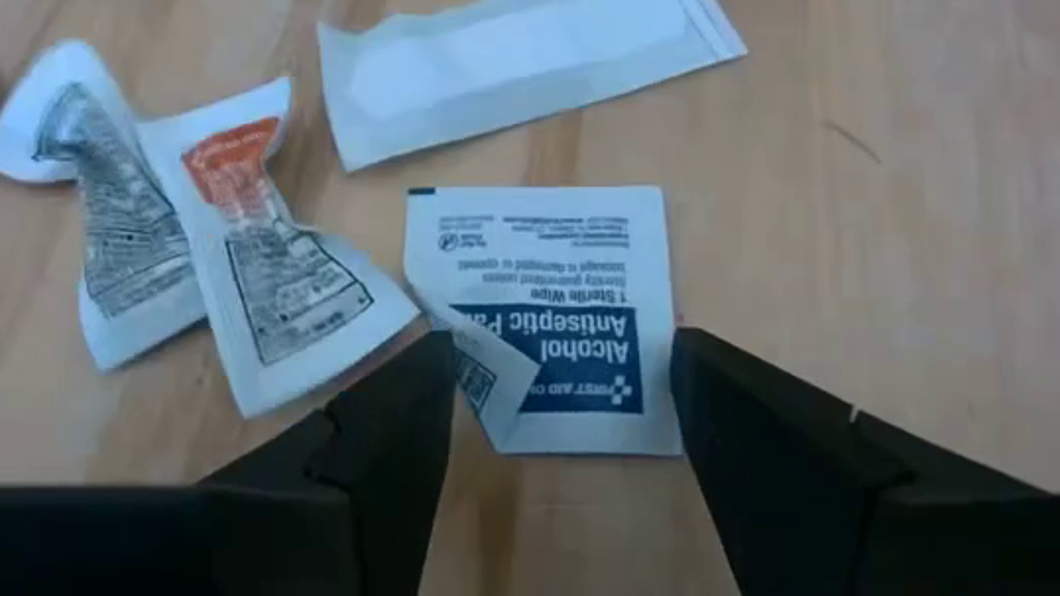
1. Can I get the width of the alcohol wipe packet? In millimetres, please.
42 mm.
